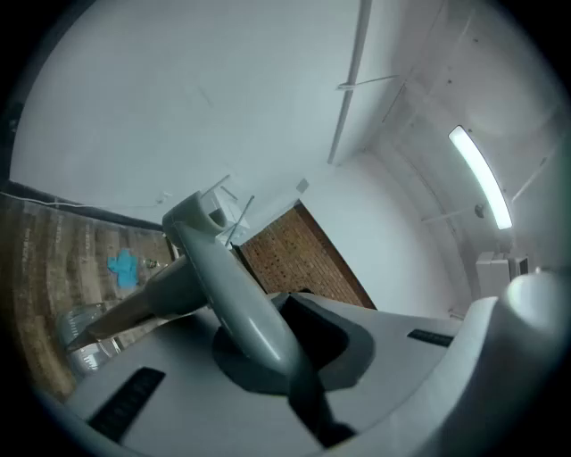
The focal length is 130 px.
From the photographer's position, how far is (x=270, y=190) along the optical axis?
5.749 feet

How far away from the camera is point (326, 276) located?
82.01 inches

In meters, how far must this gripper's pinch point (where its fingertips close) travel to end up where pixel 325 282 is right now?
2.22

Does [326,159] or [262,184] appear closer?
[262,184]

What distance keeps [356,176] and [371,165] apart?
430mm

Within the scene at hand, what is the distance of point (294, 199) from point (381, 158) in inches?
71.42

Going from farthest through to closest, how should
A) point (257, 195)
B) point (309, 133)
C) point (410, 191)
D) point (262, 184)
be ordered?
1. point (410, 191)
2. point (257, 195)
3. point (262, 184)
4. point (309, 133)

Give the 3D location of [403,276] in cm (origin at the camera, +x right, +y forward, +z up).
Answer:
(197.4, 178.3, -82.7)

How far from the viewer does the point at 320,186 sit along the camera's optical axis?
216.0 centimetres

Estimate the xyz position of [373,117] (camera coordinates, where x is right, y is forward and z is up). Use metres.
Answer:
(1.159, 1.318, 1.478)

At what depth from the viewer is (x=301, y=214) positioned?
90.47 inches

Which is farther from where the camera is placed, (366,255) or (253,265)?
(253,265)

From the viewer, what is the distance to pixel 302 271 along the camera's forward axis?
7.034 feet

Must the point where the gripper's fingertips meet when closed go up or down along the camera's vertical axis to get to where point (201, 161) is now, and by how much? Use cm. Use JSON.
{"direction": "up", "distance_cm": 50.9}

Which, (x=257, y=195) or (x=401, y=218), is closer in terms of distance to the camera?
(x=257, y=195)

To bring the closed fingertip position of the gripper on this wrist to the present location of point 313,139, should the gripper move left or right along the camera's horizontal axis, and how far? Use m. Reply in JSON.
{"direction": "right", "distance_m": 0.283}

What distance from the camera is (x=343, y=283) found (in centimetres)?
202.3

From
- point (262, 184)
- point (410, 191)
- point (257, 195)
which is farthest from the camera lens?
point (410, 191)

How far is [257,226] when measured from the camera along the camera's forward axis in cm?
211.9

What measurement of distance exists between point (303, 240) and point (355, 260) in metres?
0.89

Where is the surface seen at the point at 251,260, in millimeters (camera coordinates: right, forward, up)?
(-623, 2268, -572)

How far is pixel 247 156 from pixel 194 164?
42.8cm

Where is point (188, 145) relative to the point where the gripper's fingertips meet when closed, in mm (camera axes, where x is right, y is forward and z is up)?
(-598, 521, 544)

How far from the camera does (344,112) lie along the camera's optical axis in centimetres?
106.1

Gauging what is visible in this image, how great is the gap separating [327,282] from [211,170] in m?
2.17

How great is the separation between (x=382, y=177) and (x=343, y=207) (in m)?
1.02

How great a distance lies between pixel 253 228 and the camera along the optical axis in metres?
2.12
